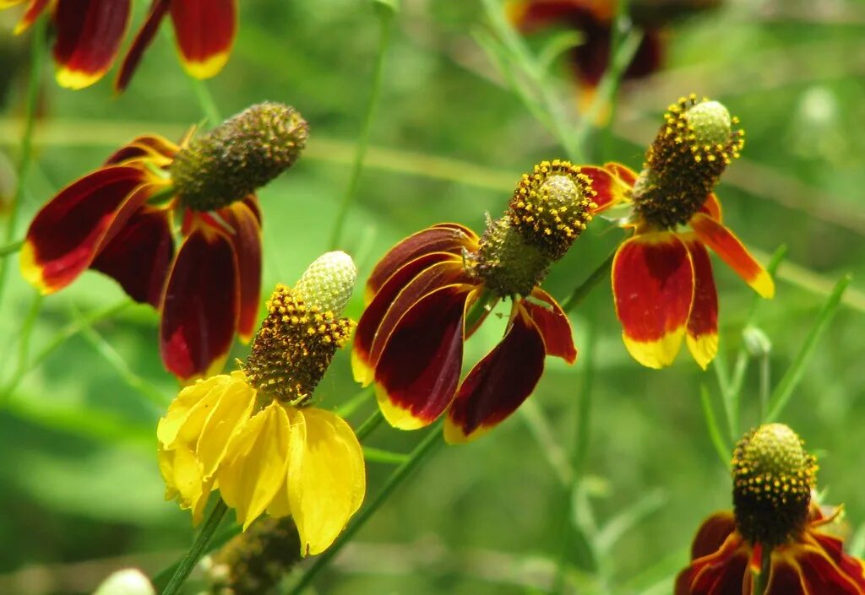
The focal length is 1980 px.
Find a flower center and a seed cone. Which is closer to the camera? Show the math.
Flower center: at (302, 331), depth ≈ 29.7 cm
Seed cone: at (238, 156), depth ≈ 33.7 cm
Comparison: 29.7 < 33.7
Closer to the camera: flower center
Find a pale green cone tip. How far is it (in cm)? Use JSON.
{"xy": [328, 282], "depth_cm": 29.7}
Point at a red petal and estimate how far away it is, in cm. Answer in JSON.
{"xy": [199, 306], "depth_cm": 33.7}
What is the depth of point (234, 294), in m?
0.342
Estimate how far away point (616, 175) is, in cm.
32.8
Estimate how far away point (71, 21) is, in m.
0.351
